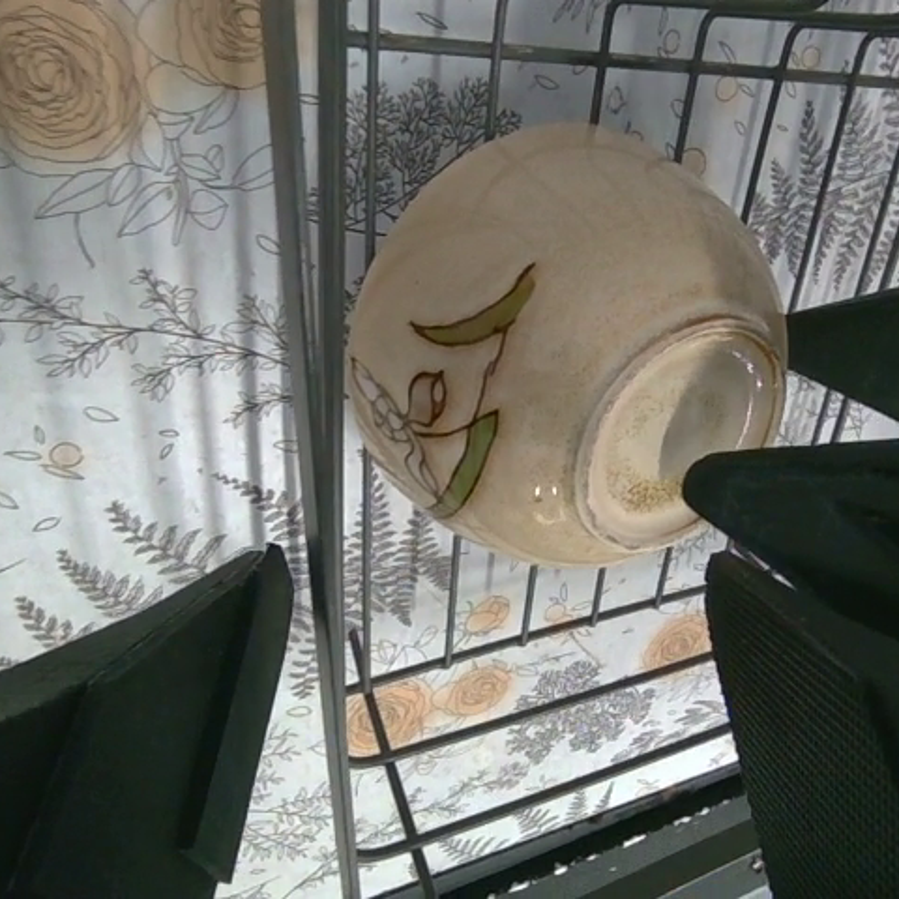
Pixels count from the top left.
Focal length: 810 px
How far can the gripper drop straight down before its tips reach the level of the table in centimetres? Approx. 10.6 centimetres
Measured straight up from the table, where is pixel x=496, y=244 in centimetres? Approx. 6.6 centimetres
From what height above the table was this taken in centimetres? Approx. 21.2 centimetres
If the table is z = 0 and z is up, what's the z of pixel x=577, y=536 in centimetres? Approx. 9.0 centimetres
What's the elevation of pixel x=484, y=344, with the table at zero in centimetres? Approx. 7.5 centimetres
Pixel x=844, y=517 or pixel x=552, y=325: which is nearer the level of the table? Pixel x=552, y=325
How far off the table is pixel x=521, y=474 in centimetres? Approx. 8.6 centimetres
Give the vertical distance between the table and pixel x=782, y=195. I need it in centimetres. Approx. 0.0 centimetres
